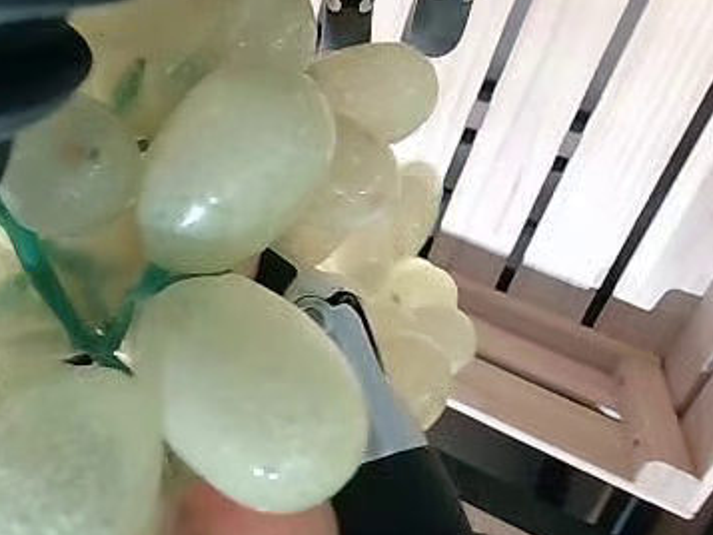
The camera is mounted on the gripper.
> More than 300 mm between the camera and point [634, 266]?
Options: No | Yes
Yes
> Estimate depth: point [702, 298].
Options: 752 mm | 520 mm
520 mm
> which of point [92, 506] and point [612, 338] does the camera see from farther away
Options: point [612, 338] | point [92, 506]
point [612, 338]
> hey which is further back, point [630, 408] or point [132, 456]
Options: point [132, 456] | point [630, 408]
point [630, 408]
